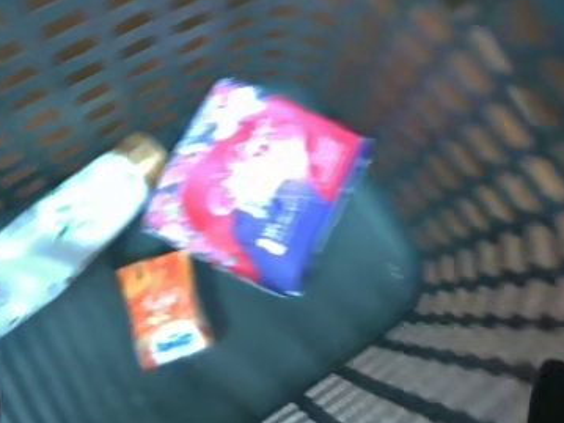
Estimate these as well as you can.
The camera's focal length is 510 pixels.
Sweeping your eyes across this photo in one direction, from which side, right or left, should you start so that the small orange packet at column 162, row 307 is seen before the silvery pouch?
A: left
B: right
B
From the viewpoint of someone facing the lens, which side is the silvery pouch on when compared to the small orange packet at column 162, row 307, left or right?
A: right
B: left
A
